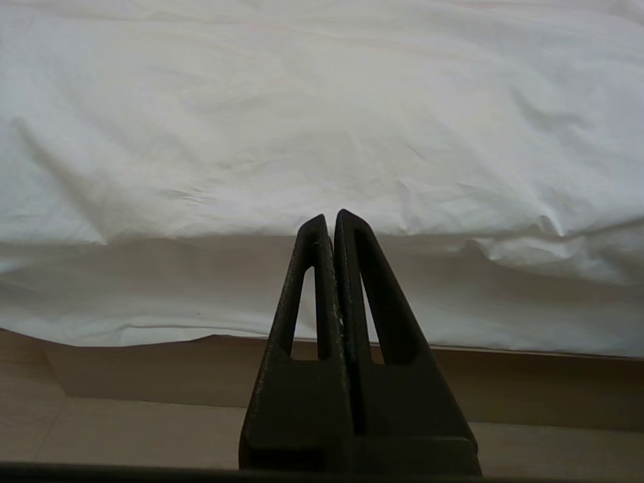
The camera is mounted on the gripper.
What is the Euclidean distance between the surface at (45, 131) and the mattress sheet seen at (198, 294) in cm?
Answer: Looks like 24.6 centimeters.
Estimate the camera's range to the mattress sheet seen at (198, 294). Report lengths in cm.
Answer: Maybe 53.0 centimeters.
i need the depth for the surface at (514, 331)
Report lengths in cm.
Answer: It's roughly 55.2 centimeters from the lens.
For this image, determine the depth of the surface at (505, 243). Report lengths in cm.
Answer: 41.6 centimeters, roughly.
what is distance between the surface at (514, 331) and the surface at (618, 141)
Report lengths in cm.
Answer: About 25.0 centimeters.
Depth estimate for the surface at (12, 162), please. Report lengths in cm.
Answer: The depth is 37.1 centimeters.
From this vantage point, how far off is the surface at (609, 84) in cm?
Answer: 42.9 centimeters.
Who's farther from the camera here, the surface at (618, 141) or the surface at (607, 461)?
Answer: I'd go with the surface at (607, 461).
